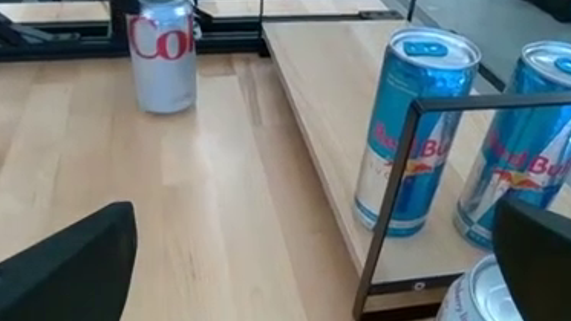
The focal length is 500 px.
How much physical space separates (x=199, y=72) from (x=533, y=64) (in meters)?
0.407

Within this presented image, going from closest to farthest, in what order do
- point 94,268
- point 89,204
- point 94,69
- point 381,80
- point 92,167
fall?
point 94,268 → point 381,80 → point 89,204 → point 92,167 → point 94,69

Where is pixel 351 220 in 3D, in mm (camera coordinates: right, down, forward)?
(47, 43, 363)

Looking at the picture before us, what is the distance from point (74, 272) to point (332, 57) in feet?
1.679

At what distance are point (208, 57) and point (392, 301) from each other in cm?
40.9

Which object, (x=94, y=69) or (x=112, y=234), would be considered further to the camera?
(x=94, y=69)

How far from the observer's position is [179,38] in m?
0.478

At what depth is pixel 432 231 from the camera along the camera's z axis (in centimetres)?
35.7

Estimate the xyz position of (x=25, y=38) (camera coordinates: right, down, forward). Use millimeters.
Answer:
(-317, -148, 588)

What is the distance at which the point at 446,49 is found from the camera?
291 millimetres

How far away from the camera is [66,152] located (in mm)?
466

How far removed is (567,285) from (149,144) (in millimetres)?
437

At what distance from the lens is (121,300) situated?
0.096 meters

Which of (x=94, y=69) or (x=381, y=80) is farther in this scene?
(x=94, y=69)

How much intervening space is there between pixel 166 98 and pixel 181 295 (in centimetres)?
23.1

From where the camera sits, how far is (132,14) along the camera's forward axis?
0.456m

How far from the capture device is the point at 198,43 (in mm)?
631

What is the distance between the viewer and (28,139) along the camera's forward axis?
1.562 feet

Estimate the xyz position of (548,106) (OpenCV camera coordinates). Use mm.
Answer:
(128, -27, 247)

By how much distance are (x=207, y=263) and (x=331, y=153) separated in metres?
0.136

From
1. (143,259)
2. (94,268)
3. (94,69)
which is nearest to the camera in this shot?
(94,268)

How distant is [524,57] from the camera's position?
0.289 meters

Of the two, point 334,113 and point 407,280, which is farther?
point 334,113
